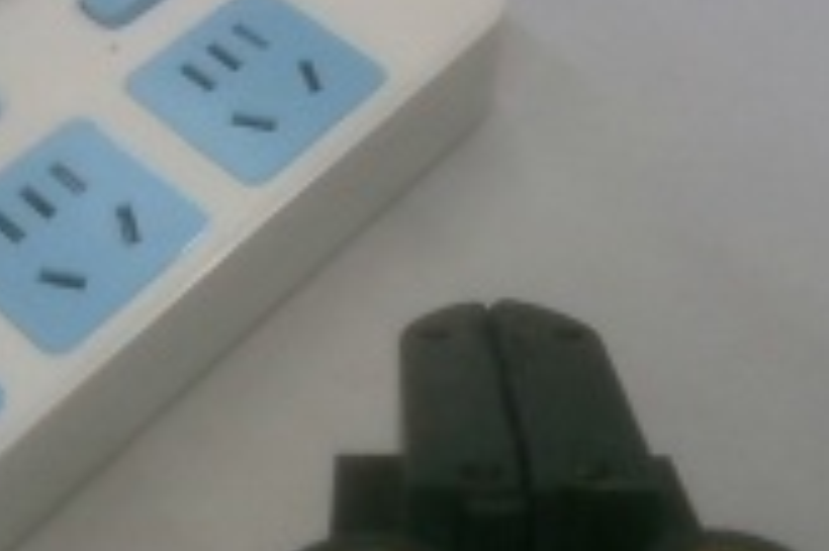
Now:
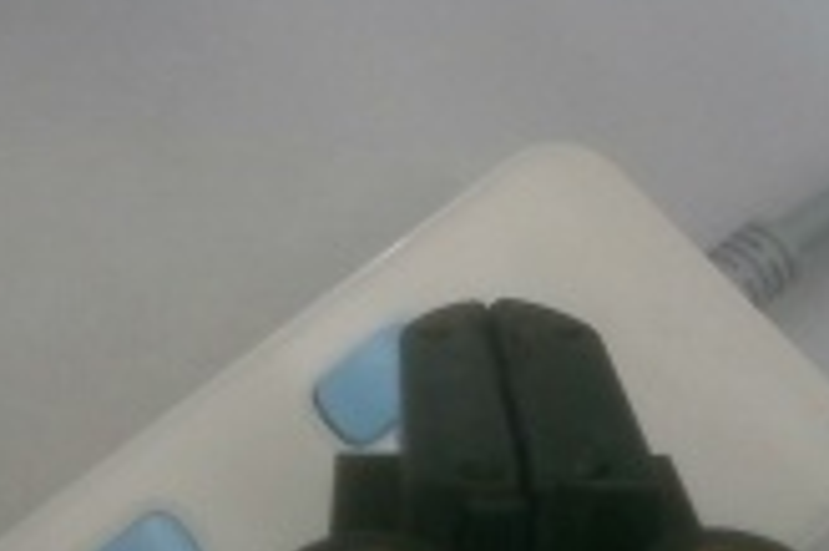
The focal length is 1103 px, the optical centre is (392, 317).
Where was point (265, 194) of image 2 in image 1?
out of view
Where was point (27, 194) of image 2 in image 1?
out of view
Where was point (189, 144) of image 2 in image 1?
out of view
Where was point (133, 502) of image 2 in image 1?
out of view
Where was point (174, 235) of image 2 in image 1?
out of view
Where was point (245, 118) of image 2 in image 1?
out of view
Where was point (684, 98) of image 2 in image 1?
out of view
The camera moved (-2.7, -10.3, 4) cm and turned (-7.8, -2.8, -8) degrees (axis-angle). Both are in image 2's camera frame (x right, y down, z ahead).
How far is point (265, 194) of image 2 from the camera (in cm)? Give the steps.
Match in image 1: out of view, so can't triangulate
Estimated depth ~ 19.7 cm
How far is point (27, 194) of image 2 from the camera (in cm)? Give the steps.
Match in image 1: out of view, so can't triangulate
Estimated depth ~ 19.5 cm
